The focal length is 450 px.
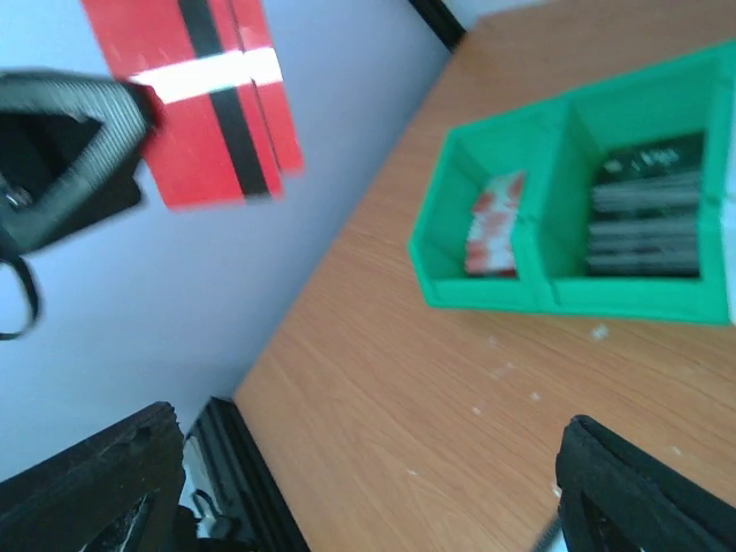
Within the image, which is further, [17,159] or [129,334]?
[129,334]

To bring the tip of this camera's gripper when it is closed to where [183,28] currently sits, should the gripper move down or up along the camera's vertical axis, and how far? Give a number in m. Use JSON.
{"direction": "up", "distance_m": 0.106}

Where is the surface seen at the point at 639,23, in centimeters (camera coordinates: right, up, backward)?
(28.0, 25.7, -45.7)

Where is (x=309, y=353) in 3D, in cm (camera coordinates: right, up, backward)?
(-7.7, -10.6, -60.0)

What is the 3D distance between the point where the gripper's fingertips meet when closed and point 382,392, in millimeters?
392

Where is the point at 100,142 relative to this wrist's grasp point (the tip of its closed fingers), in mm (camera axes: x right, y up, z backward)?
(-93, 78, -56)

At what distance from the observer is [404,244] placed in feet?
1.856

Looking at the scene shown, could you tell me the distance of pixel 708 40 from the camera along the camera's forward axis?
39.3cm

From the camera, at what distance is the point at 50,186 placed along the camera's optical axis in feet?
0.574

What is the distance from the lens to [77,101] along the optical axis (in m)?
0.148

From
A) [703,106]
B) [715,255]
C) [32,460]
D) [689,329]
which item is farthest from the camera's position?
[32,460]

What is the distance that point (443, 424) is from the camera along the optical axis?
407 mm

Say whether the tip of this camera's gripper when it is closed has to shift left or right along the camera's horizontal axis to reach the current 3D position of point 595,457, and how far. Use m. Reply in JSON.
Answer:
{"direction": "right", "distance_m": 0.035}

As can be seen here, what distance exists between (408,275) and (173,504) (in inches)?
18.08

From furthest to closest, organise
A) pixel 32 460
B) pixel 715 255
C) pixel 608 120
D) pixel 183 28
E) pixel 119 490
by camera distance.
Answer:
1. pixel 32 460
2. pixel 608 120
3. pixel 715 255
4. pixel 183 28
5. pixel 119 490

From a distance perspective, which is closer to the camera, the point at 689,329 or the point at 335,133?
the point at 689,329

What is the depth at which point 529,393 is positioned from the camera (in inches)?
14.32

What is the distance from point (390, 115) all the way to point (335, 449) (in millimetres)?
527

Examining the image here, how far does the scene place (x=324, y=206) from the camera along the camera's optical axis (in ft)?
2.419

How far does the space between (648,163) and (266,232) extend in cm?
51.6

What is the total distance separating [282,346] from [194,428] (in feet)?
1.928

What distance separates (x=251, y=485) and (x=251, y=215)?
14.82 inches

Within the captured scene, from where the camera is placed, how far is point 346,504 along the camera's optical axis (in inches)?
17.41

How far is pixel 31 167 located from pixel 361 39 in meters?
0.617

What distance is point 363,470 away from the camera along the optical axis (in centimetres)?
44.7

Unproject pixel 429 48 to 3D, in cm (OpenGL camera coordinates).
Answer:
(10.3, 37.4, -74.4)

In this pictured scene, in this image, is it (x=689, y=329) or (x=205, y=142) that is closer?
(x=205, y=142)
